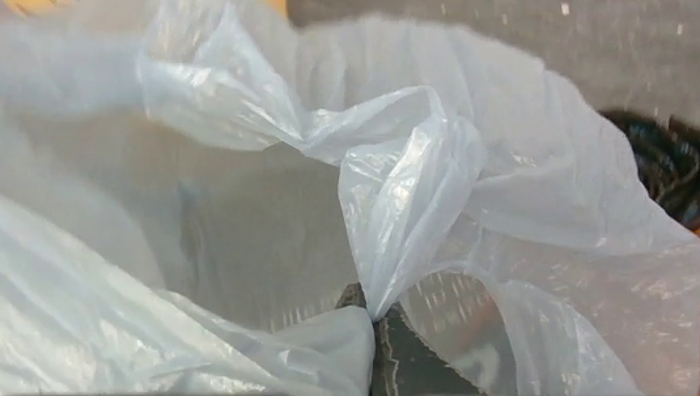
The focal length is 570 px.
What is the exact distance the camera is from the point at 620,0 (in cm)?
51.0

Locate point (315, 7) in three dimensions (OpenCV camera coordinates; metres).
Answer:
(-0.033, -0.189, 0.575)

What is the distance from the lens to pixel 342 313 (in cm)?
11.6

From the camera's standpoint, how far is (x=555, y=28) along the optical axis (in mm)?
506

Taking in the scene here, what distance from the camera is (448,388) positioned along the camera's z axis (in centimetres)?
7.7

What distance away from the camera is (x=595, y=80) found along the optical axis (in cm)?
46.7

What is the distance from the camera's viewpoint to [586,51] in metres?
0.484

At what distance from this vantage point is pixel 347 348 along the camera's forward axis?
96mm

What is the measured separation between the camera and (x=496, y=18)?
52.4 cm

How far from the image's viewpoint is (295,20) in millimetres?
571
